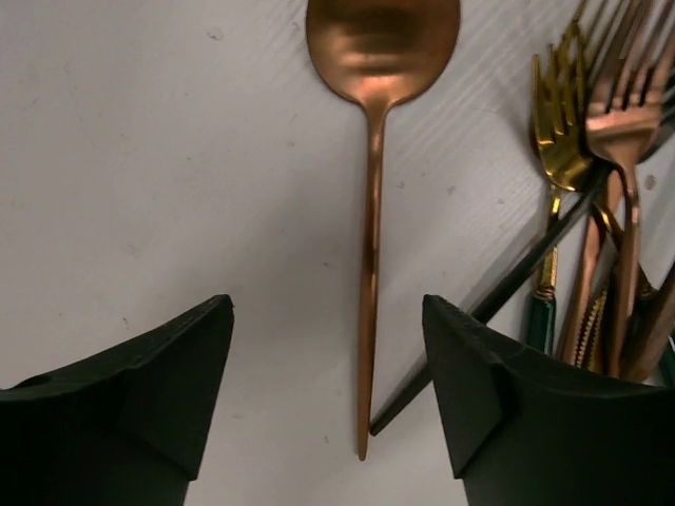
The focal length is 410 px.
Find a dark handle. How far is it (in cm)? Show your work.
Position in the image: (540, 334)
Endpoints: (528, 323), (554, 325)
Apparent size = √((554 − 528)² + (325 − 323)²) = 26 px
Physical size ≈ 1.0 cm
Depth = focal length × physical size / apparent size = 410 × 1.0 / 26 = 15.8 cm
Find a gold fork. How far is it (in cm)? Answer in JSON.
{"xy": [624, 108], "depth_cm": 14.1}
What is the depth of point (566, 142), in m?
0.148
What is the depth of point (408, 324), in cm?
18.0
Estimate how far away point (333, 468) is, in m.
0.209
